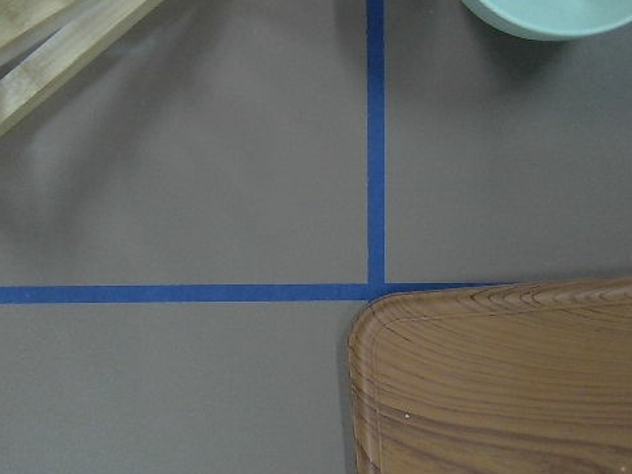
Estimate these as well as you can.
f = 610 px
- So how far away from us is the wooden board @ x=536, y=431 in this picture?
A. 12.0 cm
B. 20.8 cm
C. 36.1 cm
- C. 36.1 cm
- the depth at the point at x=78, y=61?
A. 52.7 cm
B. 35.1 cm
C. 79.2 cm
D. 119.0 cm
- B. 35.1 cm
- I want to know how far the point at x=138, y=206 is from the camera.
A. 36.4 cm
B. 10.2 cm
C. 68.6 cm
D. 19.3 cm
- A. 36.4 cm
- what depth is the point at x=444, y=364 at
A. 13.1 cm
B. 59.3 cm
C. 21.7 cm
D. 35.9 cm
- D. 35.9 cm
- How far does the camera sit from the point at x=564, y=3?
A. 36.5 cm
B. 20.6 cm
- A. 36.5 cm
